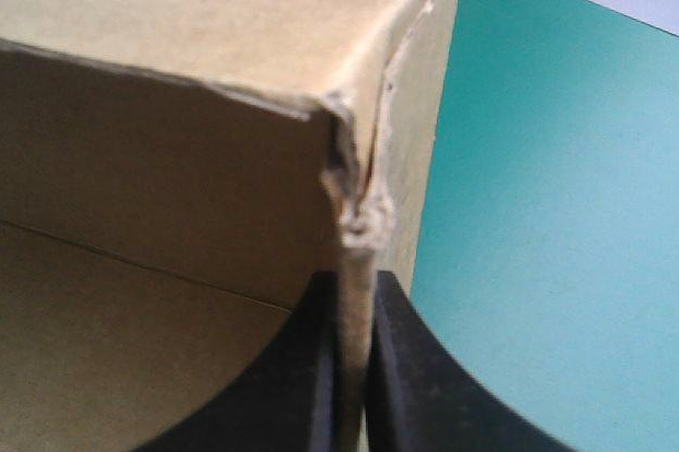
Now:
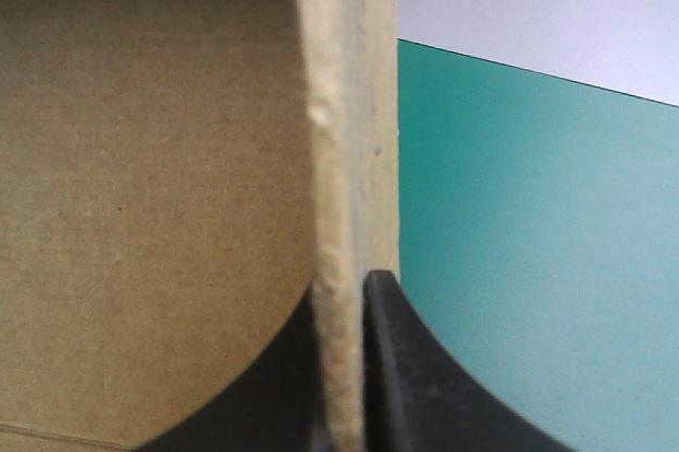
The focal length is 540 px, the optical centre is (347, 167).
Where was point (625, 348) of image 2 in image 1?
[677, 424]
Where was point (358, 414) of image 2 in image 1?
moved
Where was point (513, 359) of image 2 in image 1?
hidden
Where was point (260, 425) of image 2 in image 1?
on the gripper
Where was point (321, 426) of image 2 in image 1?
on the gripper
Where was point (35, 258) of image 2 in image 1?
out of view
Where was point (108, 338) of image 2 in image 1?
out of view
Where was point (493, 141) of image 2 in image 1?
[500, 64]
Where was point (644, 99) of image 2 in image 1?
out of view
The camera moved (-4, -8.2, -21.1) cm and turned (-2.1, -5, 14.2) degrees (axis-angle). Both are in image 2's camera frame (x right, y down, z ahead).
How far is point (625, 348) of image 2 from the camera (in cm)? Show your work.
In image 1: (677, 424)
Lens distortion: small
With the camera's turn undone = (677, 424) rotated by (2.1, 5, -14.2) degrees = (795, 318)
Disparity in x = 795 - 625 = 170 px
Pixels from centre = 795 - 347 = 448 px
Depth = (focal length · move right - pixels from centre · move ahead) / disparity = (540 · (-4) - 448 · (-21.1)) / 170 = (-2160 - (-9452.8)) / 170 = 7292.8 / 170 = 42.9 cm
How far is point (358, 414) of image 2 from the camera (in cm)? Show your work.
In image 1: it moved, so can't triangulate
Depth ≈ 9.3 cm
